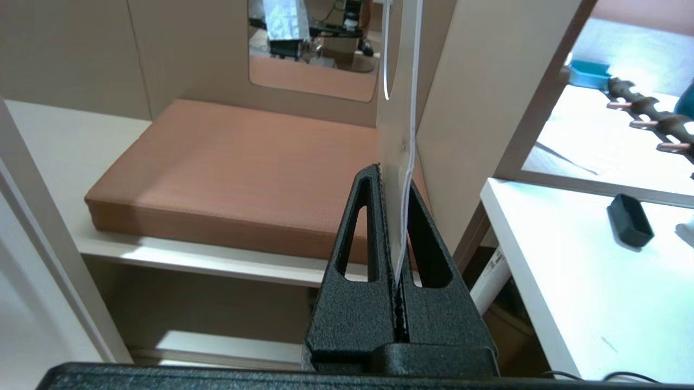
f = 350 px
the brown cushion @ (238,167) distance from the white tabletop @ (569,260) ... 62.9 cm
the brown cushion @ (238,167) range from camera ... 76.4 cm
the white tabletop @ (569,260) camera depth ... 40.4 cm
